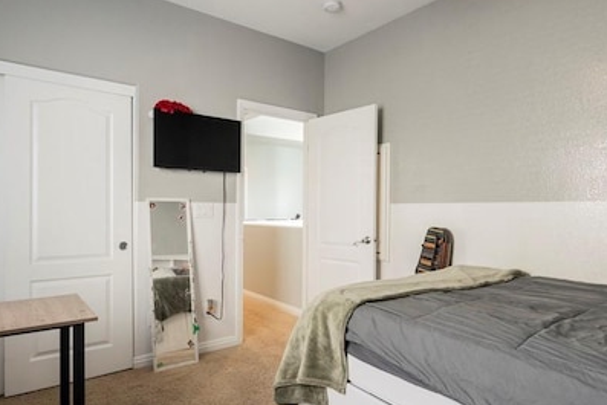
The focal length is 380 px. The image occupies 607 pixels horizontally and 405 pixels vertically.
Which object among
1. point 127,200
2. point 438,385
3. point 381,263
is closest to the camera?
point 438,385

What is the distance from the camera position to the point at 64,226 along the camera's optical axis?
246 centimetres

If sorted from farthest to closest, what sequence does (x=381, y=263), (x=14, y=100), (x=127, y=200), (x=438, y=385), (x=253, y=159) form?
(x=253, y=159) → (x=381, y=263) → (x=127, y=200) → (x=14, y=100) → (x=438, y=385)

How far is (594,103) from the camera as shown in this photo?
2379mm

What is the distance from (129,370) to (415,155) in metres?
2.77

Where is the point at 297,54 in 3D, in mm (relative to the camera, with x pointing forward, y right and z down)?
(3778, -84, -1441)

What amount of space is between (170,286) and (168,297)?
0.08 metres

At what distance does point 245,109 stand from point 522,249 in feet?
7.74

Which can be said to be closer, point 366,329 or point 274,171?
point 366,329

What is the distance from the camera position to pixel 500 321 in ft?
4.72

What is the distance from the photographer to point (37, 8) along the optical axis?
2.40 meters

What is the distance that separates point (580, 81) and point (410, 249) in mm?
1538

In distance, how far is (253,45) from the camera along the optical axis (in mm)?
3438

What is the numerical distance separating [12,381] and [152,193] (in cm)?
150

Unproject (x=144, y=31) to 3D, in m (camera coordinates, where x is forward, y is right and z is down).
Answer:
(2.85, -1.23, -1.30)

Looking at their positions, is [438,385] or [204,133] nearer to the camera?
[438,385]

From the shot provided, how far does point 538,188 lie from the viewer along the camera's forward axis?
2.57 meters

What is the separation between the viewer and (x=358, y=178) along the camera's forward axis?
11.1ft

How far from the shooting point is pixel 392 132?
11.1ft

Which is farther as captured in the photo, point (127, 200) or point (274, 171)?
point (274, 171)

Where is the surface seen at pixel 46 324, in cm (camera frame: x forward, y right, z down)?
(134, -97, 46)

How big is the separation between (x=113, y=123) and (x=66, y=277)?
44.6 inches

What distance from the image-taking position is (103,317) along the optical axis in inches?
103
